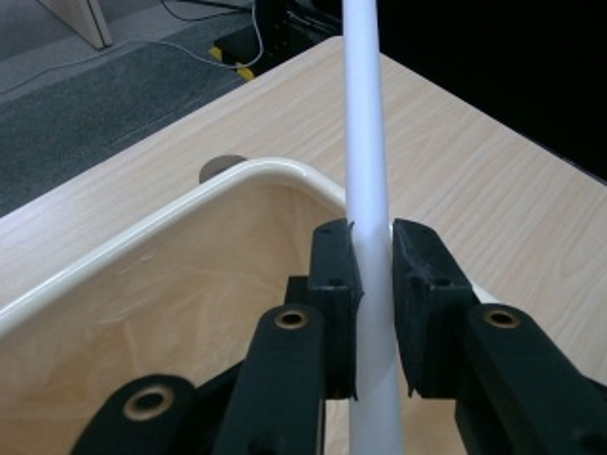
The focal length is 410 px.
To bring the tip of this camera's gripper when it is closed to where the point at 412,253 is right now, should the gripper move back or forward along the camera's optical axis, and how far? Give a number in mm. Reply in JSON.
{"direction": "back", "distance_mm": 25}

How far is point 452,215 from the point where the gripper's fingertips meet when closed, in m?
0.260

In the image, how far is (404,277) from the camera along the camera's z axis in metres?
0.086

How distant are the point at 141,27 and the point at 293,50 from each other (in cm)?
59.1

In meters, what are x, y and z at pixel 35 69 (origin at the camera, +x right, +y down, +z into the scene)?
(-0.880, -0.523, 1.431)

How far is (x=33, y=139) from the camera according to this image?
1.259 metres

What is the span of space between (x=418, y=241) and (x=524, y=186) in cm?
33.2

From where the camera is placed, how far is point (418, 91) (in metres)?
0.437

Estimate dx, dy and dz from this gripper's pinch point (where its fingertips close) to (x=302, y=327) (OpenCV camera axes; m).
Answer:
(-0.020, 0.009, -0.042)

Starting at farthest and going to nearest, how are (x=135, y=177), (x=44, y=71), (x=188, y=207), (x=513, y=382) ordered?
1. (x=44, y=71)
2. (x=135, y=177)
3. (x=188, y=207)
4. (x=513, y=382)

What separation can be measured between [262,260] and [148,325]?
0.061 meters

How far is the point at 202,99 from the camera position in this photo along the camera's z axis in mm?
1387

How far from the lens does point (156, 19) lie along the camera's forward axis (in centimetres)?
162.5

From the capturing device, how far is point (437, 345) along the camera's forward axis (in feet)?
0.249

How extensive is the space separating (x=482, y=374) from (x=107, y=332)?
15.0 cm

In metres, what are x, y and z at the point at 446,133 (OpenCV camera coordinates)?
(0.144, -0.095, 0.403)

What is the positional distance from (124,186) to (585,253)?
39.2 cm

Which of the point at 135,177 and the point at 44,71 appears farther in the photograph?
the point at 44,71

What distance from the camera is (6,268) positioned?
1.008 ft

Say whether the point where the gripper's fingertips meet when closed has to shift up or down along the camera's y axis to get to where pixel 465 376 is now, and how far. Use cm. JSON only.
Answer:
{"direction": "down", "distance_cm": 1.9}

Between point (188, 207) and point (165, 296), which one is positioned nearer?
point (188, 207)

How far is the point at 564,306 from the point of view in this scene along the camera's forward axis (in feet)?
0.996

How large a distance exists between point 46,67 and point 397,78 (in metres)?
1.422

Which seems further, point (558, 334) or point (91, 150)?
point (91, 150)

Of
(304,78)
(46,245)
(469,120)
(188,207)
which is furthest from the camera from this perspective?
(304,78)

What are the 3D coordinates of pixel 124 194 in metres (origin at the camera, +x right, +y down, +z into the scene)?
(-0.145, -0.027, 0.348)

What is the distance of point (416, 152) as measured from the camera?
38.7cm
